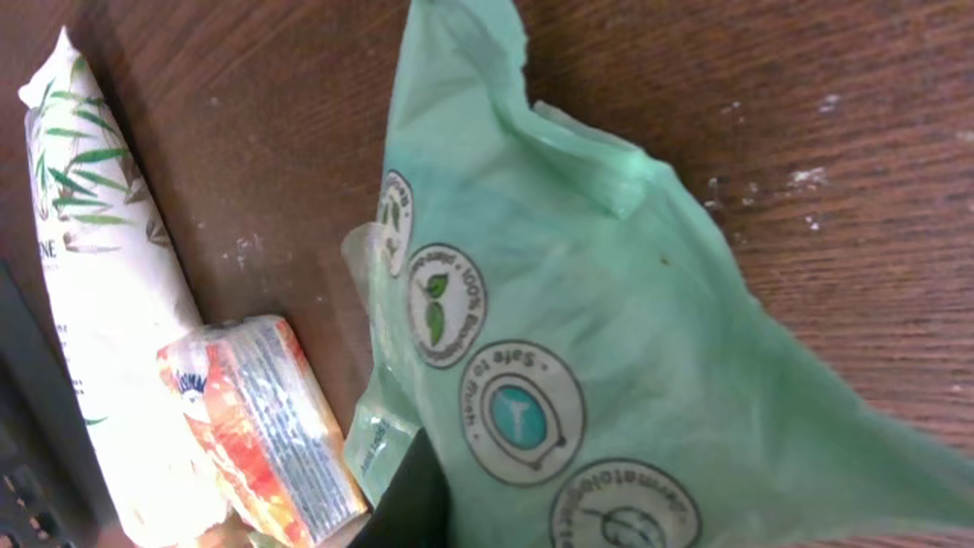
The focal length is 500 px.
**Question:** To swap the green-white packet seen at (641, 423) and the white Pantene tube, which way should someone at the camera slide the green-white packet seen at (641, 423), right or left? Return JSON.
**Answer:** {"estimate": "left"}

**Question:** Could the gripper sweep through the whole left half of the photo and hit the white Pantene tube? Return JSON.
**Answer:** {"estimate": "yes"}

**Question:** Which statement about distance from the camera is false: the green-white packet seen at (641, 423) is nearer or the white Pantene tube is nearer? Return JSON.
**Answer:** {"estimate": "the white Pantene tube is nearer"}

